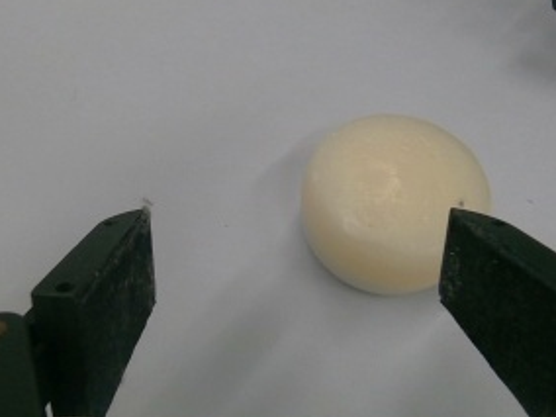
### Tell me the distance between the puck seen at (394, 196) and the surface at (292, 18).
About 6.1 inches

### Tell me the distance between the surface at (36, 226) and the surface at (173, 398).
About 3.7 inches

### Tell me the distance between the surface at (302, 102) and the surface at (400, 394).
About 5.5 inches

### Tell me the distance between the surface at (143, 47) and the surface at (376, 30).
About 5.3 inches

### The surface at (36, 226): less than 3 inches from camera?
No

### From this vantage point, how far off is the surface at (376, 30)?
About 9.8 inches

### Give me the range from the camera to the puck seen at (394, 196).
About 5.8 inches

